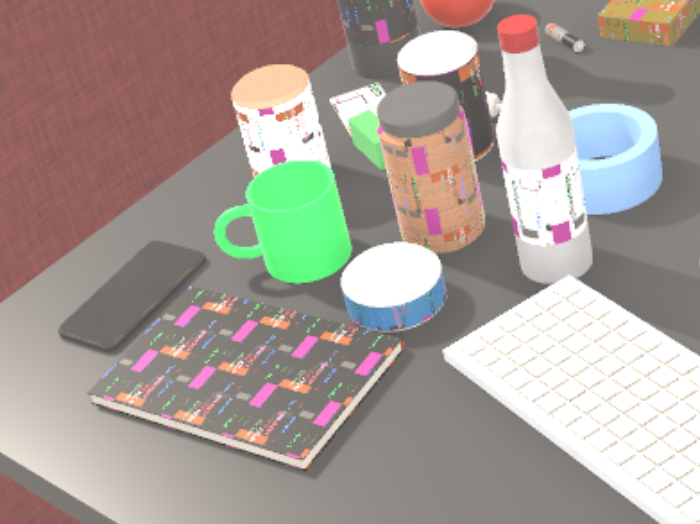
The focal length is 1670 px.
Please report the distance between the lens and point (185, 276).
(a) 1.5 metres (b) 2.6 metres
a

Say which is more distant from the camera: point (4, 90) or the can at (394, 287).
(a) point (4, 90) (b) the can at (394, 287)
a

ok so point (521, 437) and point (468, 49), which one is further away from the camera in this shot
(a) point (468, 49) (b) point (521, 437)
a

Is it the case that point (623, 481) lies farther from the camera than point (613, 295)?
(a) Yes (b) No
b

How far does point (222, 61) lie from the point of view of this shot?
(a) 2.1 metres (b) 1.0 metres (c) 8.9 metres (d) 4.3 metres
a

Taking depth into account, what's the distance between point (222, 61) and the can at (394, 287)?
(a) 7.6 metres (b) 3.5 metres (c) 0.8 metres (d) 1.6 metres
c

